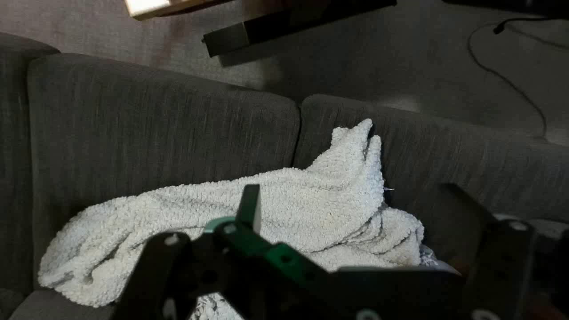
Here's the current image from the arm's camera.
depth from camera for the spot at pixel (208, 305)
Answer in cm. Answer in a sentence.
From where the picture was taken, the spot at pixel (208, 305) is about 75.1 cm away.
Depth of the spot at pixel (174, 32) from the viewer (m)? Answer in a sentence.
The distance between the lens and the spot at pixel (174, 32) is 1.146 m.
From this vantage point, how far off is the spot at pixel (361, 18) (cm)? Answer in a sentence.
Measured from the camera, the spot at pixel (361, 18) is 113.7 cm away.
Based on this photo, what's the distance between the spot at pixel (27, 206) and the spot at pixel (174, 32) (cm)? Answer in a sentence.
The distance from the spot at pixel (27, 206) to the spot at pixel (174, 32) is 70.2 cm.
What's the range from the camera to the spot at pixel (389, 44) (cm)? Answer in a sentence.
The z-distance from the camera to the spot at pixel (389, 44) is 115.6 cm.
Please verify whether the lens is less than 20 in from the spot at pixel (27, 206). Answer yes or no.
no
